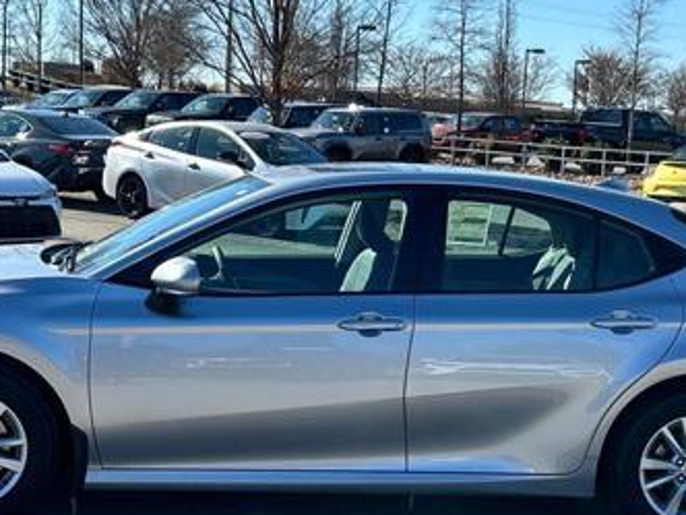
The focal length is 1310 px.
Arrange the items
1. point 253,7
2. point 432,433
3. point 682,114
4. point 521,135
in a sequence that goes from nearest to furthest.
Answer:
point 432,433 → point 253,7 → point 521,135 → point 682,114

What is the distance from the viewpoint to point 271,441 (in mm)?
5189

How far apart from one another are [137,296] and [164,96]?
105ft

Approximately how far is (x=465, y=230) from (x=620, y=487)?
1.24 m

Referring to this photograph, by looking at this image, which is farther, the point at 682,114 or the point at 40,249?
the point at 682,114

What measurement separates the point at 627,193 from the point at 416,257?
113 cm

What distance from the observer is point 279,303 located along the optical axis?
5239mm

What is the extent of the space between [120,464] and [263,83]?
22.1 m

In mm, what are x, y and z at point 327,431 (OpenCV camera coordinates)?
(-62, 695, 5197)

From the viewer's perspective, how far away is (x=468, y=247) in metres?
5.44

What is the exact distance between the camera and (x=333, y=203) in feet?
18.0

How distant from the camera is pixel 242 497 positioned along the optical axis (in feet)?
19.2

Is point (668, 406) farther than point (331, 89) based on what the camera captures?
No

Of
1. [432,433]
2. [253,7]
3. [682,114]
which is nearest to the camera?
[432,433]

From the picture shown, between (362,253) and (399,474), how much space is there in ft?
3.03

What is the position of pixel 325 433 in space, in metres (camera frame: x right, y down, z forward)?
(-0.07, 0.70, 5.20)

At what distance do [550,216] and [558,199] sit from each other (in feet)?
0.29

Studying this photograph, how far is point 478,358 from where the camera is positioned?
205 inches

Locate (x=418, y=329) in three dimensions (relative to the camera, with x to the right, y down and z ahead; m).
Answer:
(0.30, 0.29, 5.21)

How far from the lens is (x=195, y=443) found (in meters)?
5.17

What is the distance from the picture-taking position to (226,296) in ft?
17.3

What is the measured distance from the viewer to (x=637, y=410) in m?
5.36

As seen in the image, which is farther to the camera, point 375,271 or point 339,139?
point 339,139
